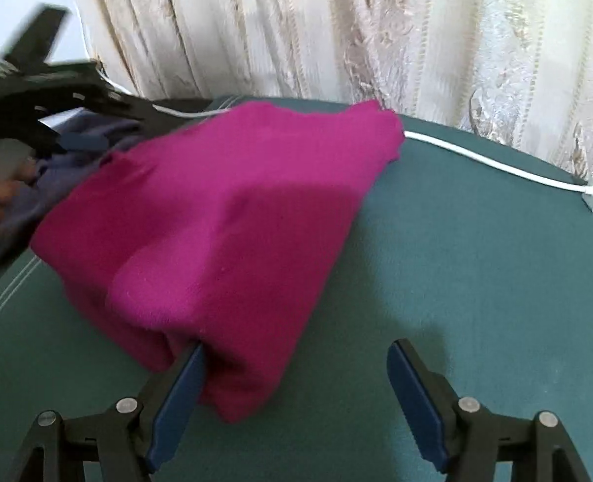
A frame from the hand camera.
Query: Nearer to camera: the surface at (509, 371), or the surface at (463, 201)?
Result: The surface at (509, 371), I think.
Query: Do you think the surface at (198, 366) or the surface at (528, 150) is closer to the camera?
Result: The surface at (198, 366), it seems.
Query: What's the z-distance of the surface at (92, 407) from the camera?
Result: Roughly 14.2 centimetres.
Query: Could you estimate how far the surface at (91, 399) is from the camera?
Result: Roughly 14.7 centimetres from the viewpoint.
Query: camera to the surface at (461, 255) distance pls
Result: 21.6 centimetres or so.
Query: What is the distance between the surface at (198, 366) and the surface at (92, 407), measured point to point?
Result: It comes to 12.3 centimetres.
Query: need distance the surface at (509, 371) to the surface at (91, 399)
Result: I'd say 27.6 centimetres.
